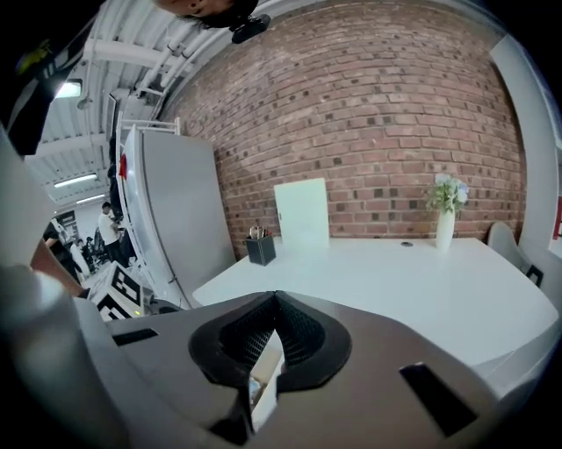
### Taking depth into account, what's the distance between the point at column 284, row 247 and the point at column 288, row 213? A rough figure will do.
Around 18 centimetres.

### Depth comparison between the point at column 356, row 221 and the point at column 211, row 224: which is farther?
The point at column 211, row 224.

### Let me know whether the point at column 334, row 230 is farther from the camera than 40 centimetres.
Yes.

